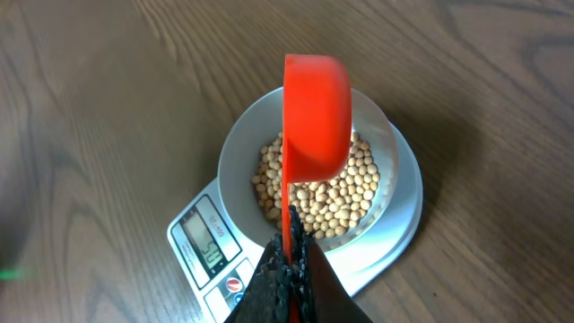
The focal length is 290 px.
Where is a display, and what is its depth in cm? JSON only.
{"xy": [195, 229], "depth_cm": 27.1}
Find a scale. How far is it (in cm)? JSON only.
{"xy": [218, 255], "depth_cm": 25.5}
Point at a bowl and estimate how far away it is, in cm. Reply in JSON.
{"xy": [256, 129], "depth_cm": 22.4}
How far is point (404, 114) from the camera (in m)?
0.26
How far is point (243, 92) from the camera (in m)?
0.33
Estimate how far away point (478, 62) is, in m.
0.26
